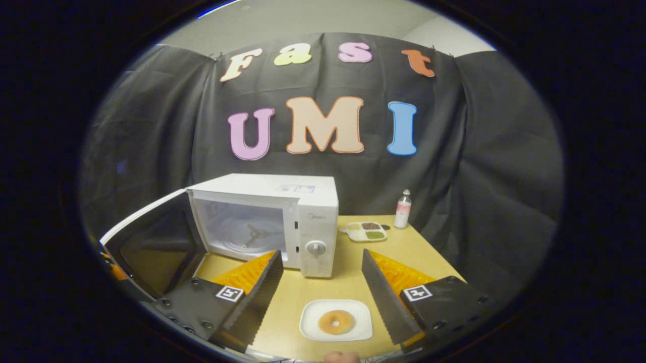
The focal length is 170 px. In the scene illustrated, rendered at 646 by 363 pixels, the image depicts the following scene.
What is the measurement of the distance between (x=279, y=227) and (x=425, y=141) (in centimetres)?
83.1

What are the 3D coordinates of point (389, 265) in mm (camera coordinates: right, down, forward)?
(56, 78, 112)

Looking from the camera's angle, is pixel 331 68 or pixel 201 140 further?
pixel 201 140

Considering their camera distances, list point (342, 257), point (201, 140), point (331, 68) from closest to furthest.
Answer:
point (342, 257) → point (331, 68) → point (201, 140)

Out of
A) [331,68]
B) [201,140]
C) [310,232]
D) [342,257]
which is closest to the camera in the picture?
[310,232]

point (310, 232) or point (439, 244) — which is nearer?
point (310, 232)

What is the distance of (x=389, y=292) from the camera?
2.88 inches

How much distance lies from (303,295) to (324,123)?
754mm

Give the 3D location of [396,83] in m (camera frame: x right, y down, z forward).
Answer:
(0.378, -0.593, 0.609)

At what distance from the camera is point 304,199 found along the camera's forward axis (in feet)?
1.10

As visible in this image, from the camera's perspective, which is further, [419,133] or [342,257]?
[419,133]

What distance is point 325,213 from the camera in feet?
1.06

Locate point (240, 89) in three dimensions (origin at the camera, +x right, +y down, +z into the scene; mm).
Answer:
(-467, -611, 662)

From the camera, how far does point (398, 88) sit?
0.62 metres

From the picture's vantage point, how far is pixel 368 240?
22.97 inches

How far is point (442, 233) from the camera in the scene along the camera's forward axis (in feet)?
2.58

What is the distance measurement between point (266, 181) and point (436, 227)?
1003mm

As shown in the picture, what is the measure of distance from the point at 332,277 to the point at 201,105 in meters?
1.20

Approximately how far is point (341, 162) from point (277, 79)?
616mm

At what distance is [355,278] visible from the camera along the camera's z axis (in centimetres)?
38.6

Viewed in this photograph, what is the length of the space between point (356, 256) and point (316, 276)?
0.18 metres

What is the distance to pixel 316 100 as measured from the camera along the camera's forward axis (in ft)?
2.21

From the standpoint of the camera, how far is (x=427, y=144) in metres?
0.69
